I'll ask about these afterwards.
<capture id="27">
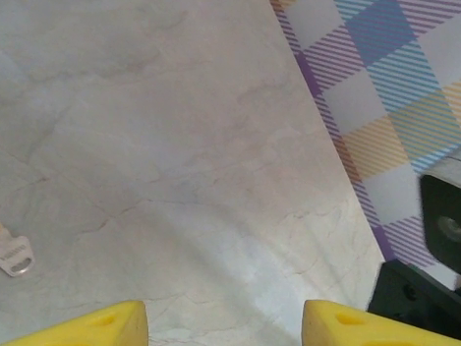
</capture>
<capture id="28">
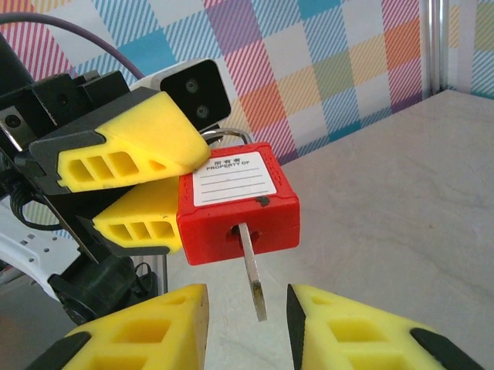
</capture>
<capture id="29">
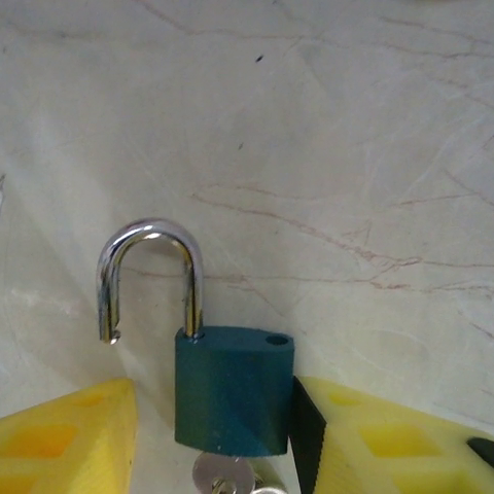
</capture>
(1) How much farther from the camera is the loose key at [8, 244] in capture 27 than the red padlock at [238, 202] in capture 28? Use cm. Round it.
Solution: 15 cm
